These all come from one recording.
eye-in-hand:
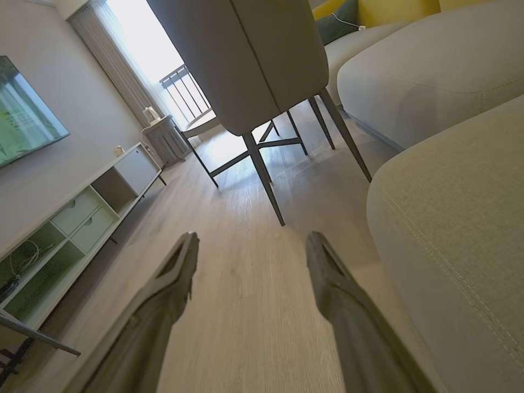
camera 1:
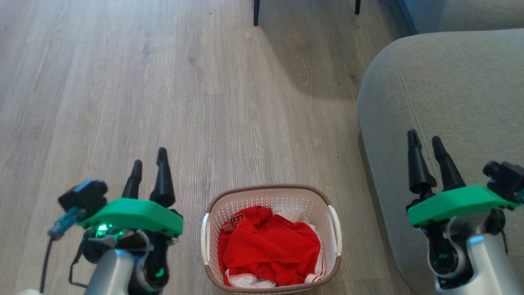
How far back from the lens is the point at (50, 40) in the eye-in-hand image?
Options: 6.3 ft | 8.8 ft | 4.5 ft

8.8 ft

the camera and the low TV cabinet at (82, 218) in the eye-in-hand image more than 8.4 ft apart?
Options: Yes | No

No

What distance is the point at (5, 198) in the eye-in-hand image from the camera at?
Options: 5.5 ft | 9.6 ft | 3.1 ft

5.5 ft

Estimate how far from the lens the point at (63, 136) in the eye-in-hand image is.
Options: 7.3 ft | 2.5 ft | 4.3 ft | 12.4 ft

7.3 ft

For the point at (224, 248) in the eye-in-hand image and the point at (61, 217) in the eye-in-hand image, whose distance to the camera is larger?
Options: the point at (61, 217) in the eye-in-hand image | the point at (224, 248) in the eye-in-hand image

the point at (61, 217) in the eye-in-hand image

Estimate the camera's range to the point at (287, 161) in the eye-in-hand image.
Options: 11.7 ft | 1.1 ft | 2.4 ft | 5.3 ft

5.3 ft

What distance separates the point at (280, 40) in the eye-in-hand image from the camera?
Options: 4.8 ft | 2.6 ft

2.6 ft

